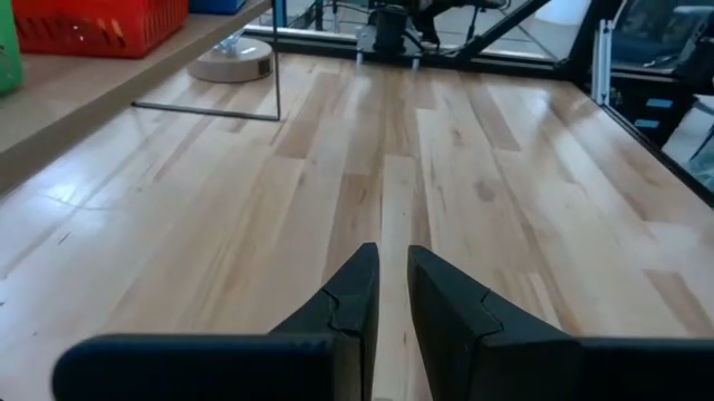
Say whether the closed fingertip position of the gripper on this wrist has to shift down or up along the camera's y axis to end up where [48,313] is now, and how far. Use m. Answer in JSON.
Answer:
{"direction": "down", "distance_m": 0.049}

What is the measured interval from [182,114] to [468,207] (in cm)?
34.6

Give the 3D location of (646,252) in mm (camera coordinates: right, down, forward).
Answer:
(250, 43, 311)

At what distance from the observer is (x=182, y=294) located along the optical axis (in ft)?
0.785

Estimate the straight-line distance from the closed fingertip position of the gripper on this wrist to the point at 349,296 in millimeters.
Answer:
39

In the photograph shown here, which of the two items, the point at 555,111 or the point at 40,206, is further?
the point at 555,111

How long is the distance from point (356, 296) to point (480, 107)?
50.0cm

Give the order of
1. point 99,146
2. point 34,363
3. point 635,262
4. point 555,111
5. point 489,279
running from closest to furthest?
point 34,363 < point 489,279 < point 635,262 < point 99,146 < point 555,111

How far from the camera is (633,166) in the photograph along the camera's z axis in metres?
0.425

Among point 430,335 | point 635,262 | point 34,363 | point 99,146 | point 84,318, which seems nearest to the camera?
point 430,335

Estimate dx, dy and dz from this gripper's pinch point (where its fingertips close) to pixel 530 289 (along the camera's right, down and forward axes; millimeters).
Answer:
(118, 45, 159)

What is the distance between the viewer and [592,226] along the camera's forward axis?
0.332 metres

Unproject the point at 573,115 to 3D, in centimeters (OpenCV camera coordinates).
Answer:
(31.3, -12.8, 52.2)

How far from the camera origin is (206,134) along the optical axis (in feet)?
1.310

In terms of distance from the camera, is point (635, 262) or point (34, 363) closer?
point (34, 363)

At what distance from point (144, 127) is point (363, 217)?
27.1 cm

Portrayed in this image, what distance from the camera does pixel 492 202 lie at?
348 mm

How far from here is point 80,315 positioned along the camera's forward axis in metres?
0.221

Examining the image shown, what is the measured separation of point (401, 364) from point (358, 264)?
14.9 cm

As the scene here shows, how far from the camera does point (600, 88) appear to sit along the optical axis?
1.911 ft

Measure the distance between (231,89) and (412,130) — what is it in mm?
256

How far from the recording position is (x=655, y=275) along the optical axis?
0.290m

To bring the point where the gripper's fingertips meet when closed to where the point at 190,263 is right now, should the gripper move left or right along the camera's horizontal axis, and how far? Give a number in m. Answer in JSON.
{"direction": "left", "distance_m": 0.133}

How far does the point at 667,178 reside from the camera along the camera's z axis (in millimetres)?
411

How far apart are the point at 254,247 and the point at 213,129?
0.194 meters

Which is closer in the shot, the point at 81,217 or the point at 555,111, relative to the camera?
the point at 81,217

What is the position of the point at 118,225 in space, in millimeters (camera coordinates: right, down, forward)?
(-190, 18, 282)
